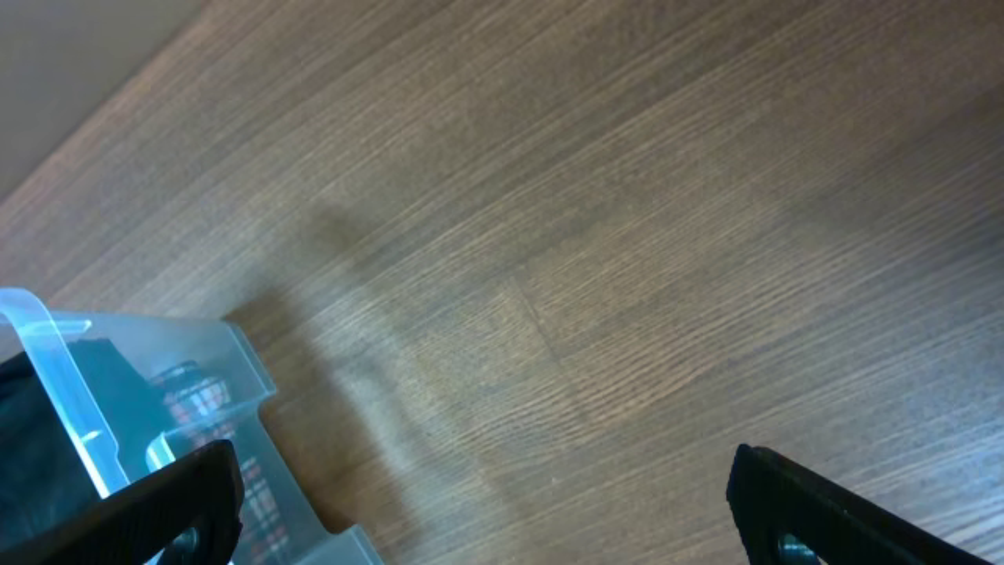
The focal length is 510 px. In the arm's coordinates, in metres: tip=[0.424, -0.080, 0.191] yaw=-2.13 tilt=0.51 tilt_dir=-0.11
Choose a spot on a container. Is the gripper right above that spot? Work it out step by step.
Container: at (159, 385)
Where the gripper would land: (581, 350)
Error right in the picture ≈ -0.235 m
Error up in the picture ≈ -0.022 m
Picture right, in the arm's axes = (cos(yaw), sin(yaw)) = (cos(-2.13), sin(-2.13)) = (-0.531, -0.848)
Picture up, in the arm's axes = (-sin(yaw), cos(yaw)) = (0.848, -0.531)
Move = error right · picture right + error up · picture up = -0.235 · (-0.531, -0.848) + (-0.022) · (0.848, -0.531) = (0.106, 0.211) m
New position = tip + move = (0.424, -0.080) + (0.106, 0.211) = (0.530, 0.131) m
Distance to move = √(0.106² + 0.211²) = 0.236 m
Lined up (within 0.02 m)? 0.236 ≥ 0.02, so no
